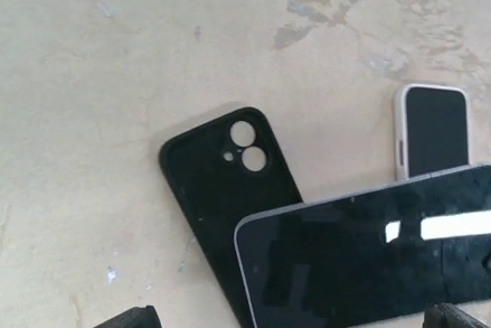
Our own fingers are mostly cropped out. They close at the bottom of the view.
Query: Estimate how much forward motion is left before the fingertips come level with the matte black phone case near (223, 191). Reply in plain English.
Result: The along-axis distance from the fingertips to the matte black phone case near (223, 191) works out to 14.5 centimetres.
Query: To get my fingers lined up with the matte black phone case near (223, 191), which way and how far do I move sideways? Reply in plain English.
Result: The lateral shift required before the jaws line up with the matte black phone case near (223, 191) is 5.3 centimetres left.
